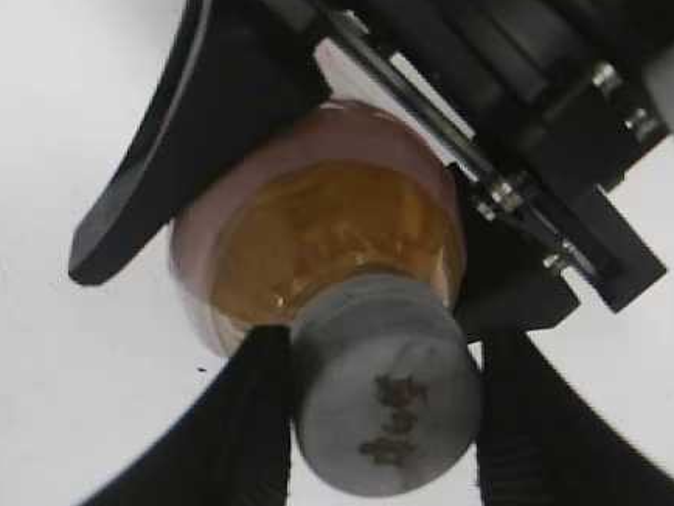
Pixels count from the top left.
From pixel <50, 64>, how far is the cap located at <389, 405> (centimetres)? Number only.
23.4
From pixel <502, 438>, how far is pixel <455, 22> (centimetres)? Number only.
6.7
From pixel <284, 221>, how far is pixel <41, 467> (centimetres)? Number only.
26.7
